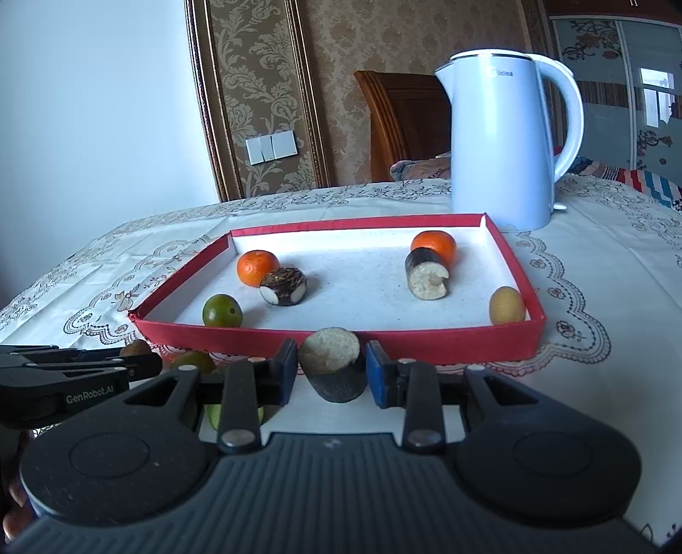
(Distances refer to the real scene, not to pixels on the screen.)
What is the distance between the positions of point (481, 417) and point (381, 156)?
1260 millimetres

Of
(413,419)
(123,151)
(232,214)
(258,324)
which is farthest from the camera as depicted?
(123,151)

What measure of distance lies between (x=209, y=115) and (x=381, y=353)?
3.293 feet

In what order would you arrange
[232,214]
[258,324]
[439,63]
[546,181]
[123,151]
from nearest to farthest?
[258,324]
[546,181]
[232,214]
[123,151]
[439,63]

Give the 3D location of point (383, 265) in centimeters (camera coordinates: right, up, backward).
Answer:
(5.3, 0.4, -31.3)

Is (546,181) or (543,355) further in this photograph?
(546,181)

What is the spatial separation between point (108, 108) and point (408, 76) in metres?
1.237

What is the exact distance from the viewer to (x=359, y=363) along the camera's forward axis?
0.138 metres

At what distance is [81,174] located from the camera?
81.9 cm

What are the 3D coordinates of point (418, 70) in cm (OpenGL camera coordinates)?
(43.2, 96.7, -128.8)

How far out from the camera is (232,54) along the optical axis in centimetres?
84.0

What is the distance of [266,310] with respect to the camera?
0.923 ft

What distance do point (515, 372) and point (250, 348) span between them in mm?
178

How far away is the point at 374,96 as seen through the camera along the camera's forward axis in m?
1.117

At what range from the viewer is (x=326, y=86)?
109.7 cm

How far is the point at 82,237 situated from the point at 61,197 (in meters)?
0.175

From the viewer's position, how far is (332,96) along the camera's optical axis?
112.5cm

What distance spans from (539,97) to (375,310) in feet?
1.114

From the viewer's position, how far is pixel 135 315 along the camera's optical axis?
0.245 metres

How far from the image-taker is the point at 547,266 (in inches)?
10.31

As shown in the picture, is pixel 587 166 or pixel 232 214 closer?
pixel 232 214

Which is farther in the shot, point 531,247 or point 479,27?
point 479,27

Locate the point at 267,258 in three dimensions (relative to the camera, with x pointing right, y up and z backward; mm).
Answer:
(-62, 10, -311)
